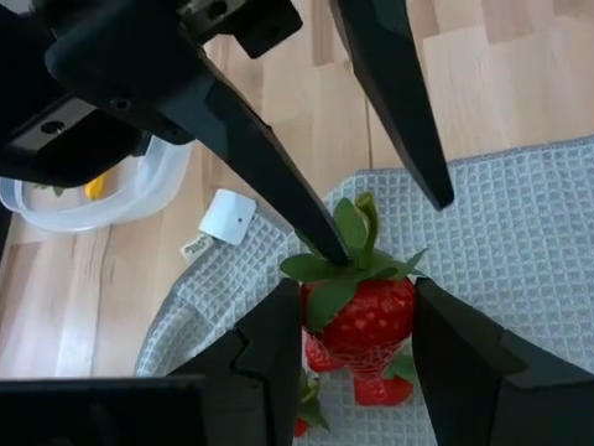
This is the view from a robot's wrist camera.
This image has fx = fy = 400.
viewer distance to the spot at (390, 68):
4 in
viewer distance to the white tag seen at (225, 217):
12 in
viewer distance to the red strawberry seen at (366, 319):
4 in
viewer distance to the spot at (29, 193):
14 in
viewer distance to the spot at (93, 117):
6 in
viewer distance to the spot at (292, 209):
4 in
